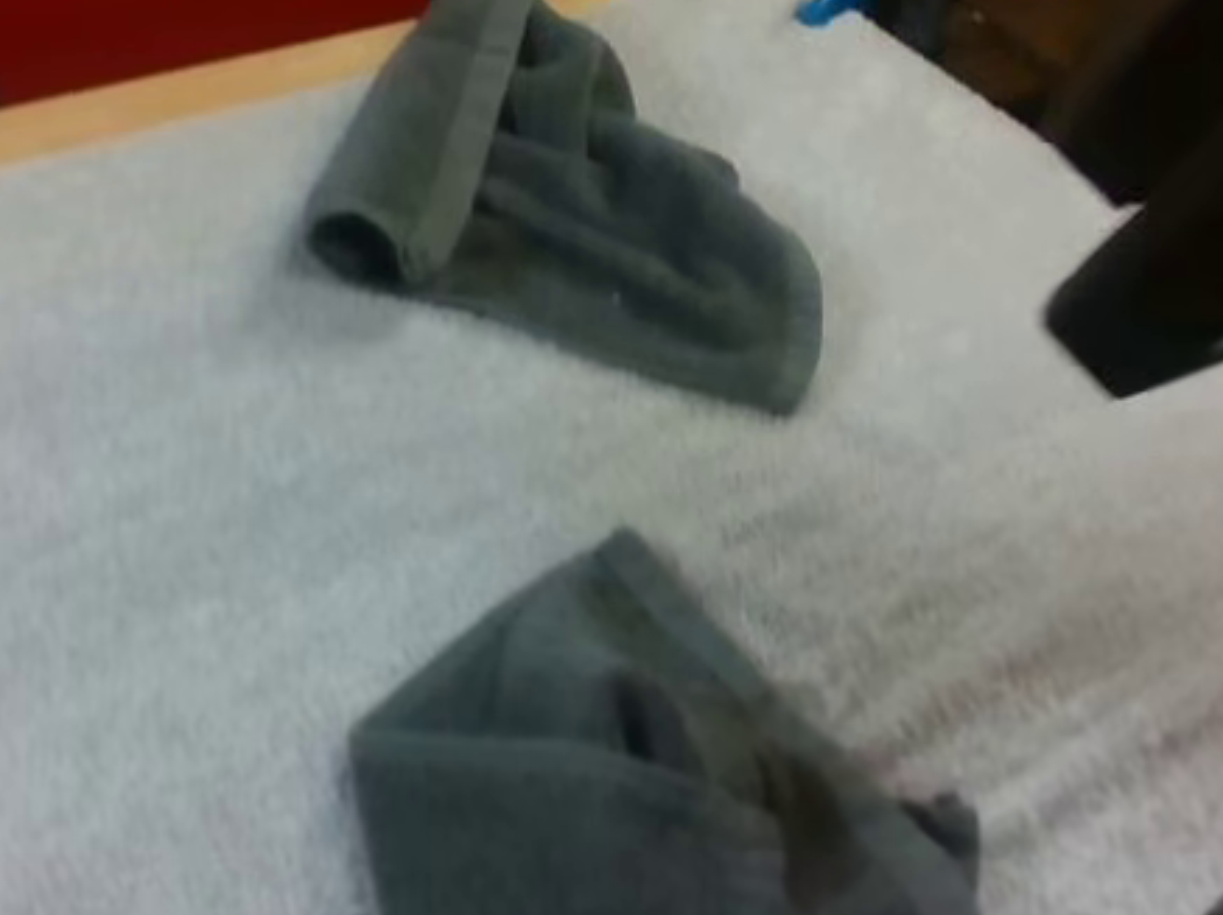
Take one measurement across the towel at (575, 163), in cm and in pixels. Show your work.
Real size: about 16.8 cm
Endpoints: (368, 96), (794, 235)
Size in pixels = sqrt((794 - 368)^2 + (235 - 96)^2) = 448 px
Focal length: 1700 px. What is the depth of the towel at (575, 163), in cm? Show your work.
Depth = focal length * real size / size in pixels = 1700 * 16.8 / 448 = 63.8 cm
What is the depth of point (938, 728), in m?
0.497
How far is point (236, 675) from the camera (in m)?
0.460
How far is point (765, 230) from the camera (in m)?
0.641
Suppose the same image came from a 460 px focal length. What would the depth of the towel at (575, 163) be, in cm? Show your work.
Depth = focal length * real size / size in pixels = 460 * 16.8 / 448 = 17.2 cm
